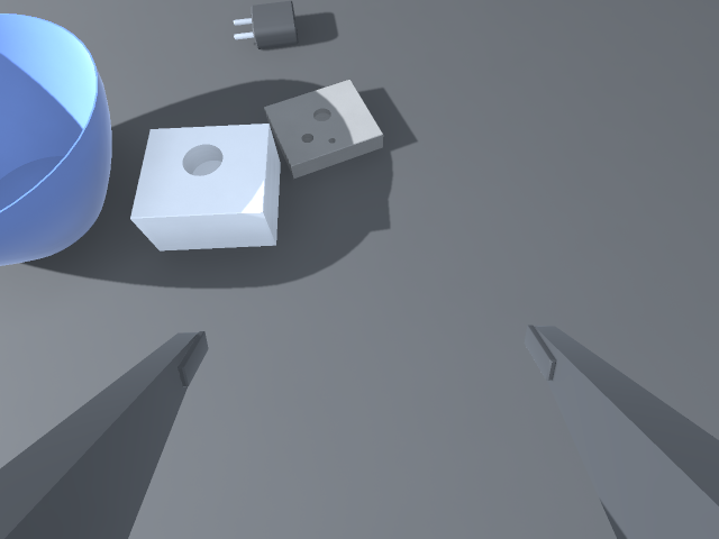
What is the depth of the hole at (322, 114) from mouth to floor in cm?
About 0.4 cm.

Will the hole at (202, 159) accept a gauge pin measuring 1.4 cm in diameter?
Yep.

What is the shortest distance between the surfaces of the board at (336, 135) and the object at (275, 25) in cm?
About 7.1 cm.

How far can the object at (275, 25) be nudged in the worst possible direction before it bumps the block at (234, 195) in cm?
About 12.4 cm.

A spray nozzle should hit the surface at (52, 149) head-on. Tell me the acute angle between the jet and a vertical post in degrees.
About 54 deg.

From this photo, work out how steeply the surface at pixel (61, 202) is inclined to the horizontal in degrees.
About 70 deg.

